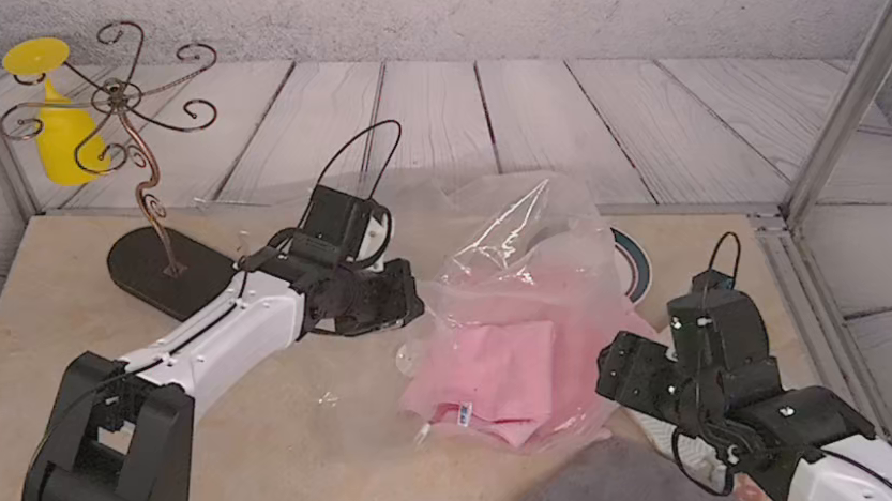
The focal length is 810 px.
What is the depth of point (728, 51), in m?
1.072
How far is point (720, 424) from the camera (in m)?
0.605
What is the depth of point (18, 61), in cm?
94.0
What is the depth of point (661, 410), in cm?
72.8
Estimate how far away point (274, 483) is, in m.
0.957
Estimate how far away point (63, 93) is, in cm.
96.4
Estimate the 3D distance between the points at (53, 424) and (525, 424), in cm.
53.0
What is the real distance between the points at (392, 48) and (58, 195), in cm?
57.8
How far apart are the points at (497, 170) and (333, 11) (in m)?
0.354
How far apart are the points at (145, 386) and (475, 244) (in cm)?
52.7
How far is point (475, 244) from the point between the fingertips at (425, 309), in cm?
10.8
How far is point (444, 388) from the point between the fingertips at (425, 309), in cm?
12.3
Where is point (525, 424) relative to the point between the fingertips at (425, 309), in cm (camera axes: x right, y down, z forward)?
10.8, 12.6, -4.3
